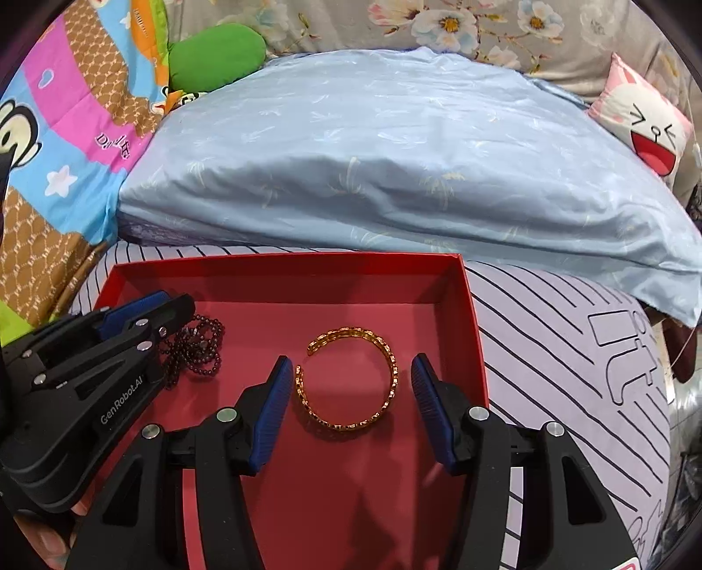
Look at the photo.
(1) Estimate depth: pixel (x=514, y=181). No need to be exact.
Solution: 21 cm.
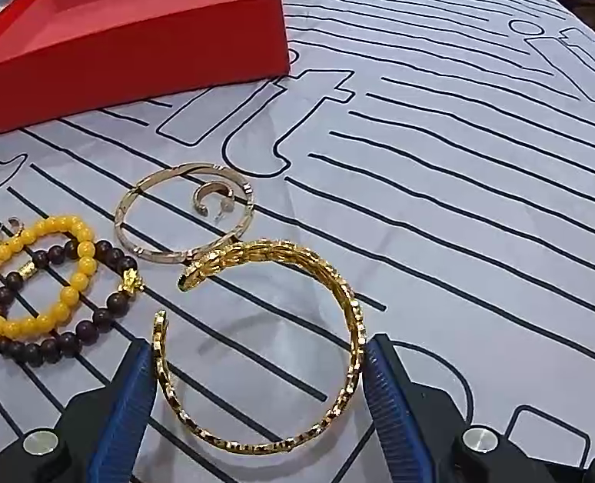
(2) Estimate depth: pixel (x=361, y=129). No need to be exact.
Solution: 22 cm.
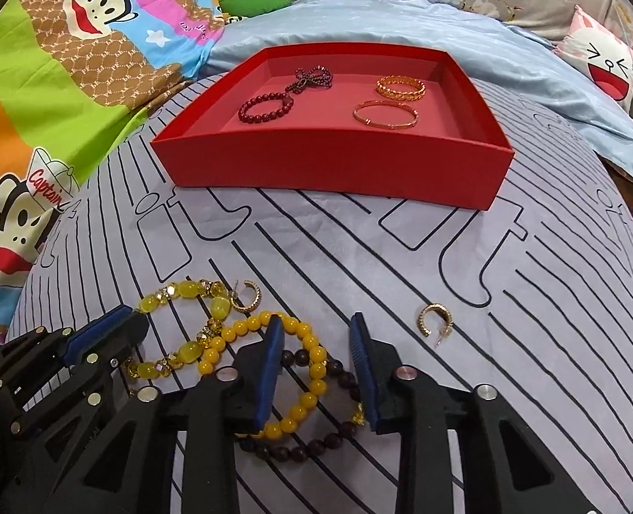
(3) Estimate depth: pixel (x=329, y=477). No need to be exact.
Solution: 9 cm.
